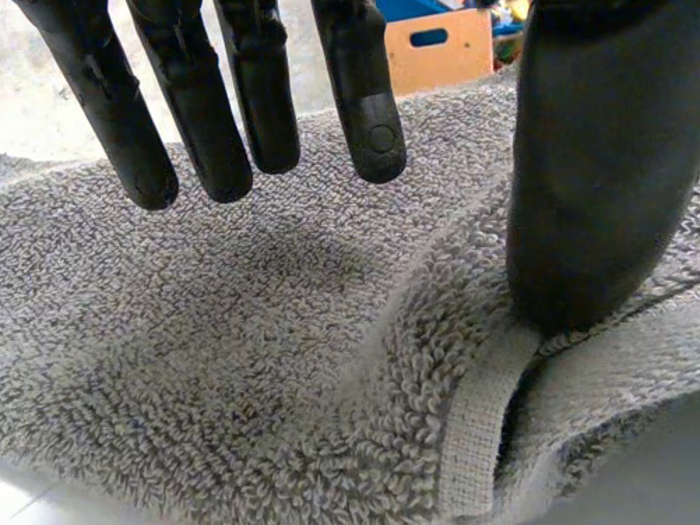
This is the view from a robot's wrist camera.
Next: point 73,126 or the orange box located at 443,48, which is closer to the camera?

point 73,126

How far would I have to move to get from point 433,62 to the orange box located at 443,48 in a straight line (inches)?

approximately 1.4 inches

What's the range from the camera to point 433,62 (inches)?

approximately 46.8 inches

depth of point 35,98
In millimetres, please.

approximately 660 millimetres

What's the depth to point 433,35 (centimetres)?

approximately 118.5 centimetres

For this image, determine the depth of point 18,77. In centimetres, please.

approximately 64.1 centimetres

